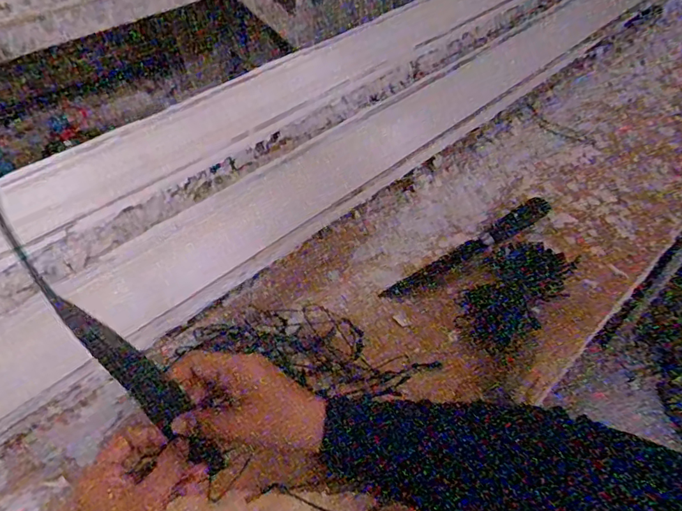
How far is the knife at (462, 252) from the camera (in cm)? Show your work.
Edge pixels: (392, 297), (546, 201)
Real span across the view: about 21.8 cm
Span in pixels = sqrt((546 - 392)^2 + (297 - 201)^2) = 181 px
Focal length: about 490 px
Depth = focal length * real span / span in pixels = 490 * 21.8 / 181 = 59.0 cm
